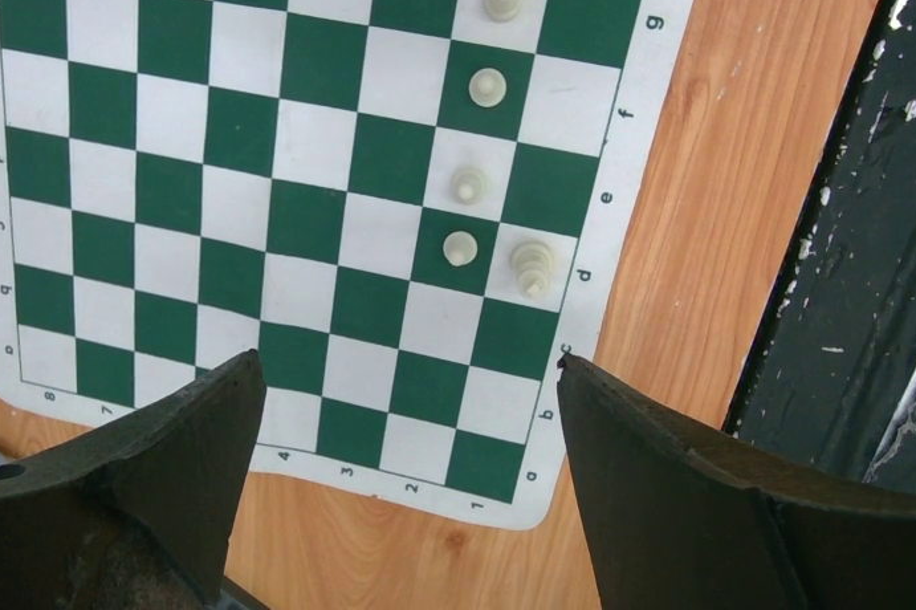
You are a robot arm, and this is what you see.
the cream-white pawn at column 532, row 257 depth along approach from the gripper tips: 10.3 centimetres
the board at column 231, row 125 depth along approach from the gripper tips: 15.6 centimetres
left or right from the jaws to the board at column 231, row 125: left
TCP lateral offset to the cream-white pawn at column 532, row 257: right: 5.5 centimetres
